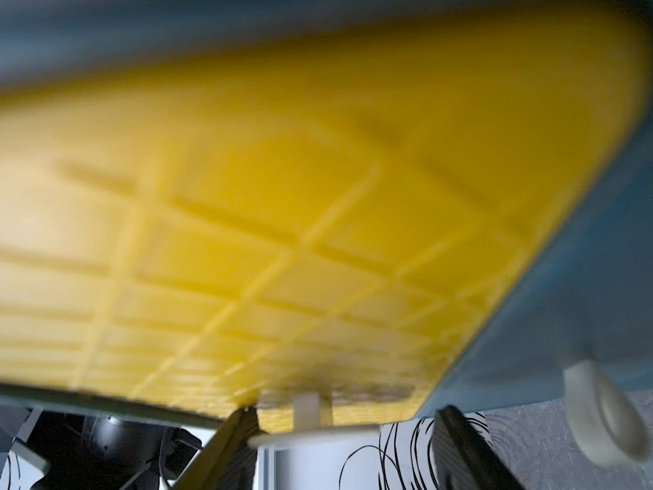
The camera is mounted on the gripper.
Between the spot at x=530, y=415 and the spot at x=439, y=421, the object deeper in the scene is the spot at x=530, y=415.
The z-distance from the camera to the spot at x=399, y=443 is 22.8 in.
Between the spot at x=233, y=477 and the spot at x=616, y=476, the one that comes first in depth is the spot at x=233, y=477.
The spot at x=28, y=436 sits 7.9 in from the camera.
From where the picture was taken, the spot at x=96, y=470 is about 8.0 in away.
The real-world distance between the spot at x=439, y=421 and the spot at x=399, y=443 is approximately 22.7 in.
